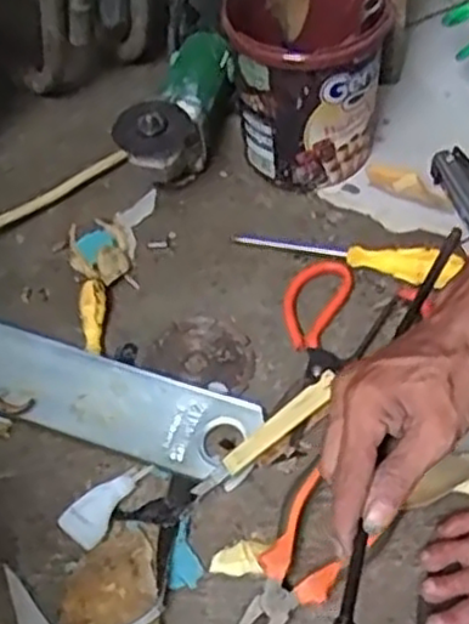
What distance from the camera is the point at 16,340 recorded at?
0.706 metres

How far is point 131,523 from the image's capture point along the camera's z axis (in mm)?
603

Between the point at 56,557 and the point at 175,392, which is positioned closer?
the point at 56,557

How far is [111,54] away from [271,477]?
0.526 metres

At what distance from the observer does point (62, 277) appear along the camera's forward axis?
77.1cm

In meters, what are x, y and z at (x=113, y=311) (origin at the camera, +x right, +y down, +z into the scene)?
(-0.107, 0.000, 0.726)

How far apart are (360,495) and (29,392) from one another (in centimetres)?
33.1

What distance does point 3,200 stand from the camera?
801mm

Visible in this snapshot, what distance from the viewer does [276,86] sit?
72.1cm

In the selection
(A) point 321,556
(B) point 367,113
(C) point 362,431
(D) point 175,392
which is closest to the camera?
(C) point 362,431

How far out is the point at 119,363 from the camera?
685 mm

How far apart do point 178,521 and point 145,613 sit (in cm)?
8.0

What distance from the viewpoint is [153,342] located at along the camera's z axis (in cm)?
70.7

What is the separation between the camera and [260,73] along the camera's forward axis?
720 millimetres

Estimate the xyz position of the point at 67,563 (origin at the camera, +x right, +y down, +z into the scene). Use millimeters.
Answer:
(-123, 186, 587)

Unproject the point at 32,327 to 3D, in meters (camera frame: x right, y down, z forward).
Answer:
(-0.178, 0.015, 0.727)

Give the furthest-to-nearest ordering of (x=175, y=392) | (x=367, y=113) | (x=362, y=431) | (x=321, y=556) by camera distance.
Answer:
1. (x=367, y=113)
2. (x=175, y=392)
3. (x=321, y=556)
4. (x=362, y=431)

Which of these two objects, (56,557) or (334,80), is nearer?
(56,557)

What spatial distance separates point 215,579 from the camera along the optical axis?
0.580 m

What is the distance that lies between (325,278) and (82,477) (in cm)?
28.2

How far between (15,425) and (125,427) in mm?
89

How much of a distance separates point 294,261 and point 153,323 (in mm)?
145

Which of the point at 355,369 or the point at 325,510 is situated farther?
the point at 325,510
